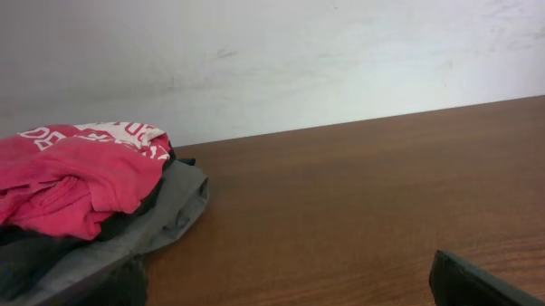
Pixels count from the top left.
the red T-shirt seen at (71,176) left/right of gripper: left
the red T-shirt seen at (71,176) forward distance from tips along the approach axis (inches): 7.3
